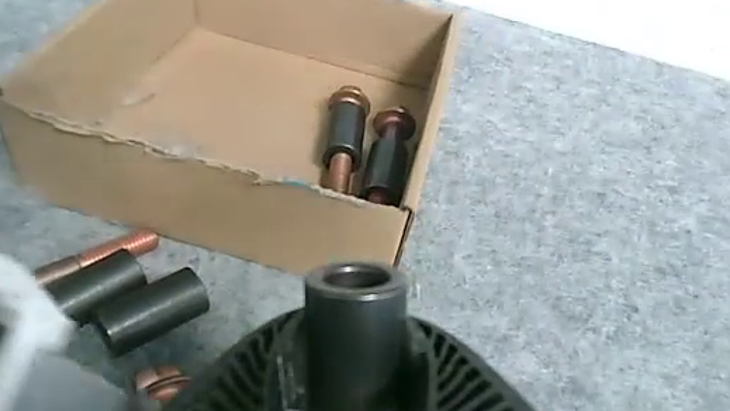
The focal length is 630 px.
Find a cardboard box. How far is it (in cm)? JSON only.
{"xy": [168, 116], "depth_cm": 29.9}
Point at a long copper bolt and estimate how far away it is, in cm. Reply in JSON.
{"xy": [139, 242], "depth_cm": 23.9}
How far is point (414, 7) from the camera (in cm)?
32.5
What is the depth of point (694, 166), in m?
0.353
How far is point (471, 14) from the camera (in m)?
0.435
